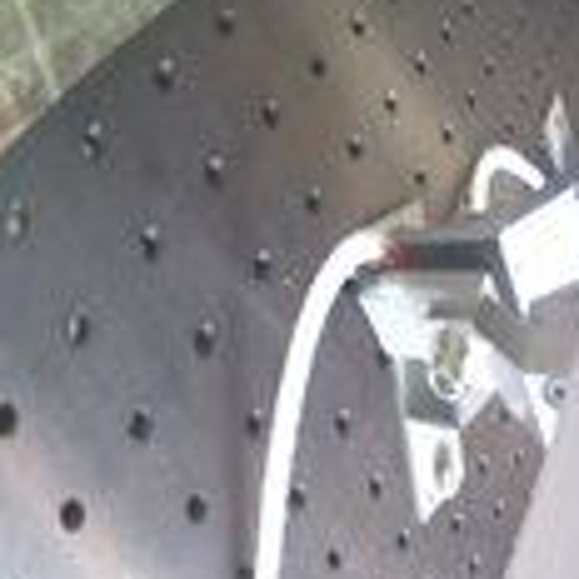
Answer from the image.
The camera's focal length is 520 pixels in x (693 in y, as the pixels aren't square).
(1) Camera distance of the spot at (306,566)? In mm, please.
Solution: Estimated at 159 mm.
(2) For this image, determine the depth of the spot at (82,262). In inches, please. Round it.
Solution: Looks like 5 in.
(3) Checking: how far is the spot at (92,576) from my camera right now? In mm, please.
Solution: Depth: 119 mm.
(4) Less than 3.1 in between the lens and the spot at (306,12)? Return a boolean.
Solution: false
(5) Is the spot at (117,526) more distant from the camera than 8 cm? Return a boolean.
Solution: true
